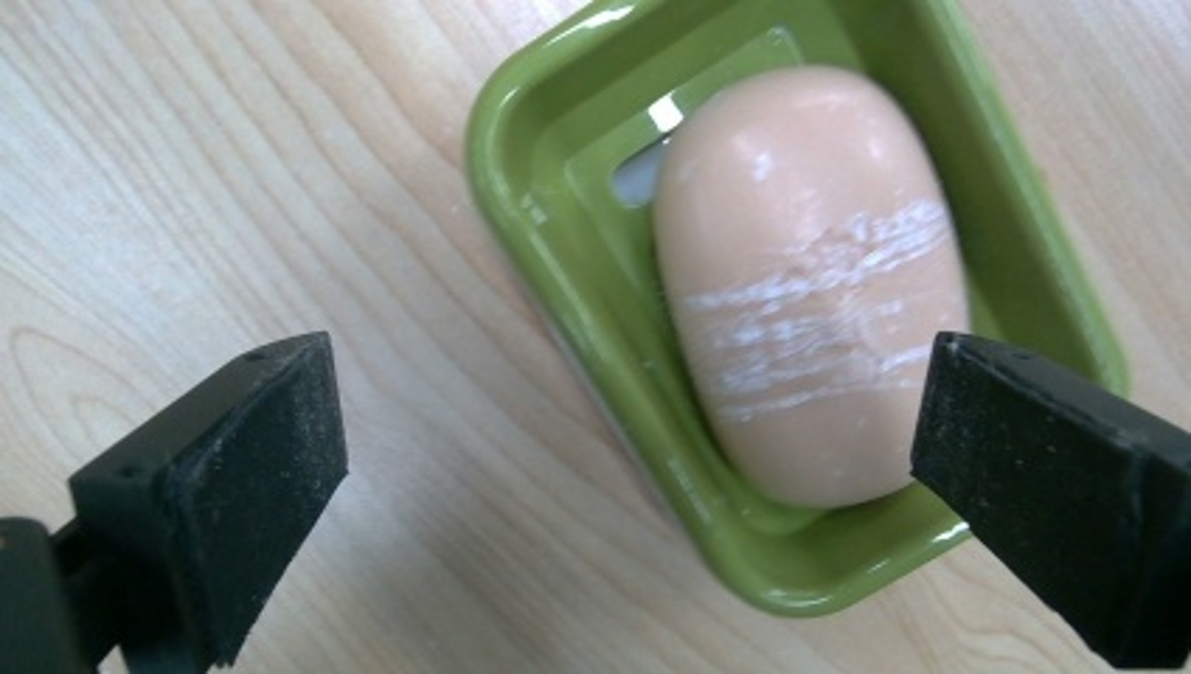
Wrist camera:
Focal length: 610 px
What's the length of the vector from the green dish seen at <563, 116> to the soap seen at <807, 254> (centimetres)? ~6 centimetres
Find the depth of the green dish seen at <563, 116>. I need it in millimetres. ~133 millimetres
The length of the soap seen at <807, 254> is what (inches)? ~4 inches
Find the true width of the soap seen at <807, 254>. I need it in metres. ~0.06 metres
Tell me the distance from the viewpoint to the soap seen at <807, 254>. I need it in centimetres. ~12 centimetres
